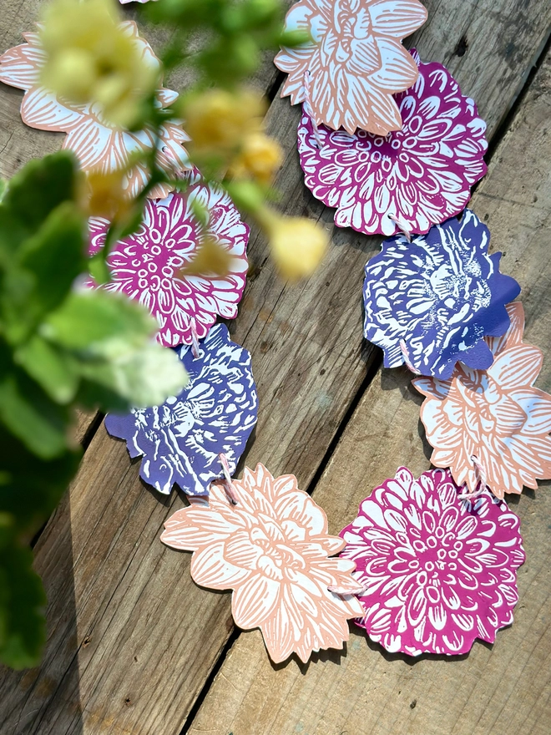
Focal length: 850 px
### Give your best guess for how wide the magenta flower cutout at (434, 564) is.
A. 9.0 centimeters
B. 18.9 centimeters
C. 2.0 centimeters
D. 4.3 centimeters
A. 9.0 centimeters

### From this vantage point, how far off is the magenta flower cutout at (434, 564)?
A. 22.4 centimeters
B. 40.2 centimeters
B. 40.2 centimeters

### What's the z-distance of the peach flower cutout at (270, 561) from the camera?
A. 39.9 centimeters
B. 25.7 centimeters
A. 39.9 centimeters

